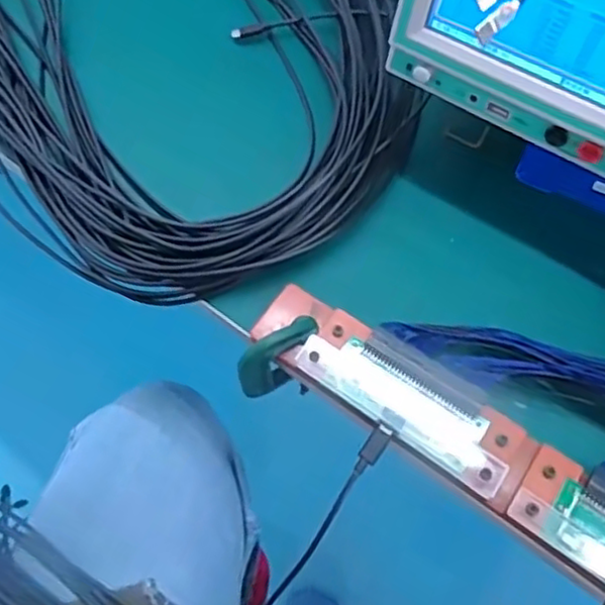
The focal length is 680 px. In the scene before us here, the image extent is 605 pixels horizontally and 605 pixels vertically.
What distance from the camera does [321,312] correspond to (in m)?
0.466

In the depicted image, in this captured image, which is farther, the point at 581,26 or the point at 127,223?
the point at 127,223

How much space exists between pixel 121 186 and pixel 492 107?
0.271 m

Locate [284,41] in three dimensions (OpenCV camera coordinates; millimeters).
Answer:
(-16, -228, 574)

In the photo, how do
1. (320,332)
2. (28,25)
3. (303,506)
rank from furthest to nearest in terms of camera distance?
(303,506) > (28,25) > (320,332)

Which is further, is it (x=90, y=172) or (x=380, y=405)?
(x=90, y=172)

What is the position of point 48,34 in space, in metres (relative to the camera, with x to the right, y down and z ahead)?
(-0.221, -0.234, 0.573)

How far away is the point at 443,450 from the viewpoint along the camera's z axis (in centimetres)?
41.8

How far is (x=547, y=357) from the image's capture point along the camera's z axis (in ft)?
1.429

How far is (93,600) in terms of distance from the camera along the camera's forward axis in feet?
1.678

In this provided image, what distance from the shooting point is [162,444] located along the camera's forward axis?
57.0 centimetres

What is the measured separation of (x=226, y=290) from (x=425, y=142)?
0.198 m

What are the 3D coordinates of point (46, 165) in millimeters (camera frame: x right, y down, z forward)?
(-197, -107, 517)

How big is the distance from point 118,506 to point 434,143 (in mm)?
373

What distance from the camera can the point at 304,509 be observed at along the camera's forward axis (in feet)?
3.635

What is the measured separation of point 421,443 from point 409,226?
162mm

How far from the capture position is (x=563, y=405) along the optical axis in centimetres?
44.5

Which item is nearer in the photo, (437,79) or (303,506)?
(437,79)

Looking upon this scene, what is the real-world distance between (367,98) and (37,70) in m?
0.284

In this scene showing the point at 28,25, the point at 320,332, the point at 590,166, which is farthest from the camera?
the point at 28,25

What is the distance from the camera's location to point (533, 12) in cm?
36.8

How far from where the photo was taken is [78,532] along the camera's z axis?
1.762ft

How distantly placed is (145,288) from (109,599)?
0.224m
